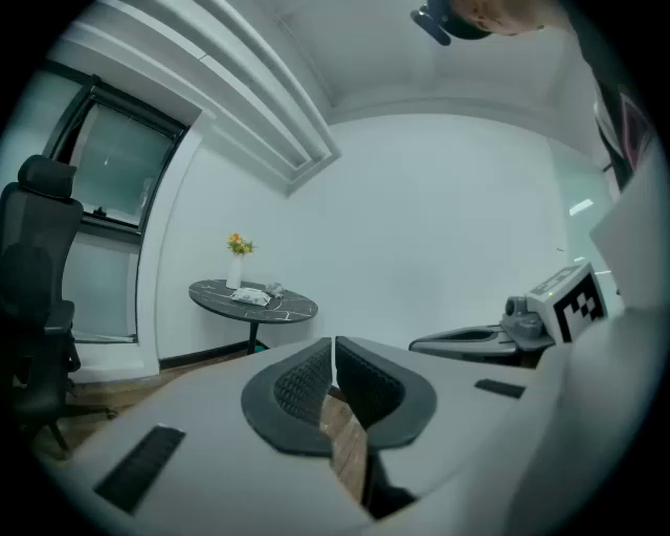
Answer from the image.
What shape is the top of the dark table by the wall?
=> The tabletop is rounded.
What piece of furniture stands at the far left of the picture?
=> It is a black office chair with a headrest.
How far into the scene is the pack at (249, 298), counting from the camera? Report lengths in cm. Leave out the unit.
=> 74.2
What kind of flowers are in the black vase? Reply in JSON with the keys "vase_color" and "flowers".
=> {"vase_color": "white, not black", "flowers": "yellow and orange blooms, exact kind unclear"}
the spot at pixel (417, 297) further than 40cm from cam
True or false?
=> true
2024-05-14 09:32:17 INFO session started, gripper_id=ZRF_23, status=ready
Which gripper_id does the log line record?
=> The log line records the gripper_id as ZRF_23.
